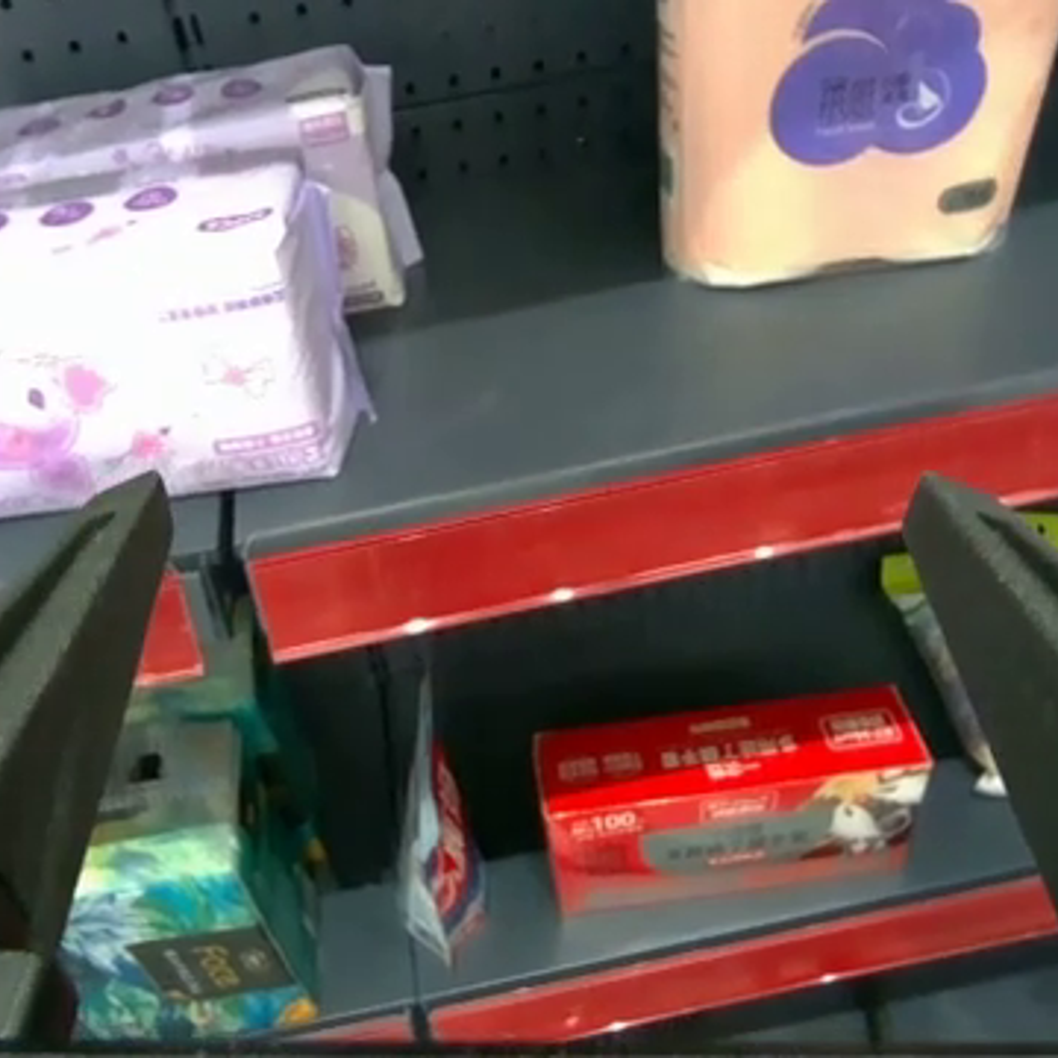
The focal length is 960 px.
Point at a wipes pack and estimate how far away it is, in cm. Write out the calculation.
Pixel: (19, 348)
Edges: (6, 194), (48, 508)
Size in the image = sqrt((48 - 6)**2 + (508 - 194)**2) = 317 px
Physical size ~ 12.5 cm
Depth = focal length * physical size / size in the image = 960 * 12.5 / 317 = 37.9 cm
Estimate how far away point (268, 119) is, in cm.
42.1
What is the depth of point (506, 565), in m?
0.366
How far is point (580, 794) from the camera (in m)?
0.606
